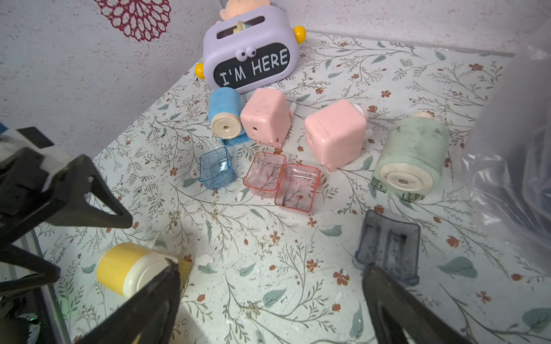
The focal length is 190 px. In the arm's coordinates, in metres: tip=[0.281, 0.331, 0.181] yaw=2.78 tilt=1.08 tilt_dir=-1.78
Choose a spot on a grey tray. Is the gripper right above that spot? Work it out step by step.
Grey tray: at (387, 247)
Going straight down, the gripper lands at: (310, 297)
Error right in the image ≈ 0.096 m
Error up in the image ≈ 0.048 m
Image right, in the arm's axes = (cos(yaw), sin(yaw)) = (cos(2.78), sin(2.78)) = (-0.935, 0.354)
Image up, in the arm's axes = (-sin(yaw), cos(yaw)) = (-0.354, -0.935)
Move = error right × image right + error up × image up = 0.096 × (-0.935, 0.354) + 0.048 × (-0.354, -0.935) = (-0.107, -0.011) m
Target = tip + move = (0.281, 0.331) + (-0.107, -0.011) = (0.174, 0.320) m
Distance to move = √((-0.107)² + (-0.011)²) = 0.108 m
Lined up (within 0.02 m)? 0.108 ≥ 0.02, so no
